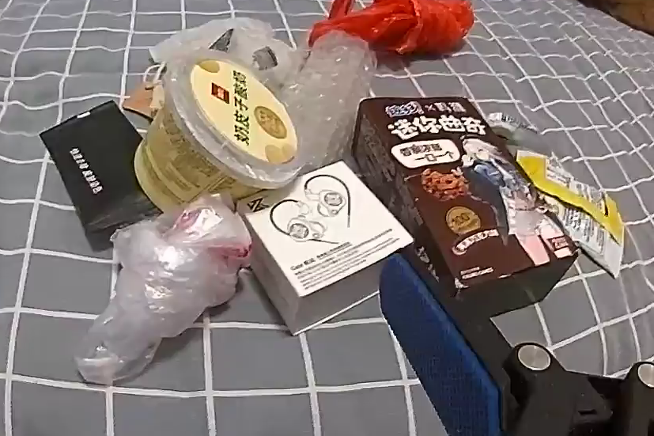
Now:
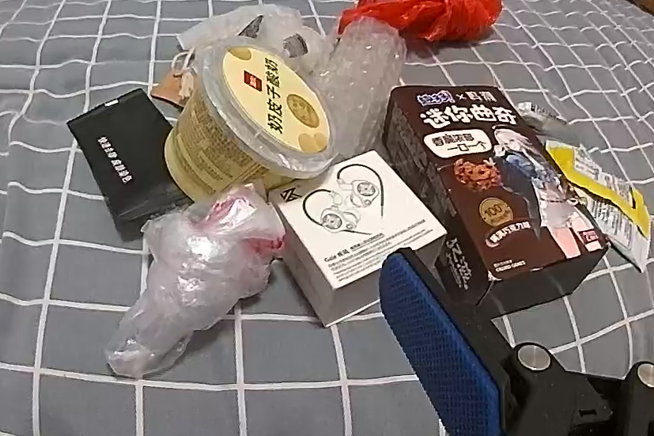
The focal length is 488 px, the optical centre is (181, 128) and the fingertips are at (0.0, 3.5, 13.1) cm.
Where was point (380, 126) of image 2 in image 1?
[349, 137]
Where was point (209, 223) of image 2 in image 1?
[176, 232]
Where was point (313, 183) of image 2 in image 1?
[280, 194]
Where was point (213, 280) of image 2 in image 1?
[180, 287]
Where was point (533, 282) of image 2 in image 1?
[502, 289]
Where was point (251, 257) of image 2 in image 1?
[218, 265]
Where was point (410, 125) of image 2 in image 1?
[378, 136]
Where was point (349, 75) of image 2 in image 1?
[318, 87]
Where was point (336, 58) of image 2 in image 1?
[306, 71]
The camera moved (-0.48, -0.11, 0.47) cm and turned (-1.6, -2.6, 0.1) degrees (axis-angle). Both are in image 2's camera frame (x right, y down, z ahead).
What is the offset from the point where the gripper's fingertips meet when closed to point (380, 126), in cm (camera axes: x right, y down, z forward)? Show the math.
In image 1: (349, 137)
Lens distortion: small
Corrected for the turn = (349, 137) rotated by (1.6, 2.6, -0.1) degrees = (374, 123)
Parallax in x = 374 - 380 = -6 px, too small to triangulate
Depth by eye ≈ 30.5 cm
Right of the camera ≈ 13.3 cm
Down from the camera ≈ -0.2 cm
From the fingertips = (right, down, depth) - fingertips = (13.3, -0.2, 30.5) - (0.0, 3.5, 13.1) = (13.3, -3.7, 17.4) cm
If I closed now, would that point be between the fingertips? no
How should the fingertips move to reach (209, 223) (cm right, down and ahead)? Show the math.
In image 1: (176, 232)
Lens distortion: small
Corrected for the turn = (176, 232) rotated by (1.6, 2.6, -0.1) degrees = (198, 218)
Parallax in x = 198 - 209 = -11 px
Pixels from centre = 198 - 181 = 17 px
Depth = (focal length · move right - pixels from centre · move ahead) / parallax = (488 · (-0.48) - 17 · 0.47) / (-11) = (-234.24 - 7.99) / (-11) = -242.23 / (-11) = 22.0 cm
Right of the camera = (x - centre x) · depth / focal length = (209 - 181) · 22.0 / 488 = 1.3 cm
Down from the camera = (y - centre y) · depth / focal length = (223 - 128) · 22.0 / 488 = 4.3 cm
From the fingertips = (right, down, depth) - fingertips = (1.3, 4.3, 22.0) - (0.0, 3.5, 13.1) = (1.3, 0.8, 8.9) cm
If I closed now, would that point be between the fingertips? no
